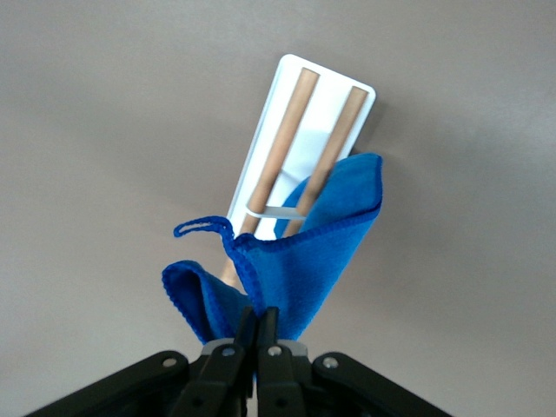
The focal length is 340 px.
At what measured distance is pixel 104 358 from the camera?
0.57 meters

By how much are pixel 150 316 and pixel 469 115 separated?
51.0 centimetres

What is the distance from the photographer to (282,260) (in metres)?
0.17

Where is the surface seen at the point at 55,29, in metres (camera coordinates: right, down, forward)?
(-0.250, -0.202, 0.370)

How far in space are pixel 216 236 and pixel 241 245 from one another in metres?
0.31

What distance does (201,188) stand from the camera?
427 mm

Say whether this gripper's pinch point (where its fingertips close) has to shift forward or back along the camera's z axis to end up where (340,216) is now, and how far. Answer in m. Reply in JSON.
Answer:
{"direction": "forward", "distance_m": 0.044}

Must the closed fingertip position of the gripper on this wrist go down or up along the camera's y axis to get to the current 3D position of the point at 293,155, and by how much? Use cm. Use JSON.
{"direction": "up", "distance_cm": 12.8}

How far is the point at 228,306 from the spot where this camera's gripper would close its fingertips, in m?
0.02

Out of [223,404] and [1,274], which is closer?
[223,404]

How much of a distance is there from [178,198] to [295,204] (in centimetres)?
16.9

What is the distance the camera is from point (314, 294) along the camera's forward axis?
0.18 m

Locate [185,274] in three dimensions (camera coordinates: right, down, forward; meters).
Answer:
(-0.048, 0.031, 0.168)

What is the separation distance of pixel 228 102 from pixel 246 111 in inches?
0.91

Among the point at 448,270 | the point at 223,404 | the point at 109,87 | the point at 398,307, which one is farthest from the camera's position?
the point at 398,307

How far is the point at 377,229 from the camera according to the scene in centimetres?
42.3

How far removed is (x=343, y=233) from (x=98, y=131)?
360 mm

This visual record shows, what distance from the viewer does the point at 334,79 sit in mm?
356

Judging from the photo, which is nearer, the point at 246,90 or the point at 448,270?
the point at 246,90

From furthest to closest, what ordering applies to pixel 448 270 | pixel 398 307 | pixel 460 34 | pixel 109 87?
pixel 398 307, pixel 448 270, pixel 109 87, pixel 460 34

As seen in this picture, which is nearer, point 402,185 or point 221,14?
point 221,14

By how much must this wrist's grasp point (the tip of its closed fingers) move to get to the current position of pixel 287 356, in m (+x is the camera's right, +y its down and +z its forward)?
(0.013, -0.012, -0.049)

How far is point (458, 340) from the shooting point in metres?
0.47

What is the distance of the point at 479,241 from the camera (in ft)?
1.36

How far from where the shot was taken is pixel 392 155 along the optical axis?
15.17 inches

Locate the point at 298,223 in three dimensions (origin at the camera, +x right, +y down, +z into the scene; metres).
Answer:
(0.016, 0.010, 0.308)

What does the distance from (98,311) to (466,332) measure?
1.808 ft
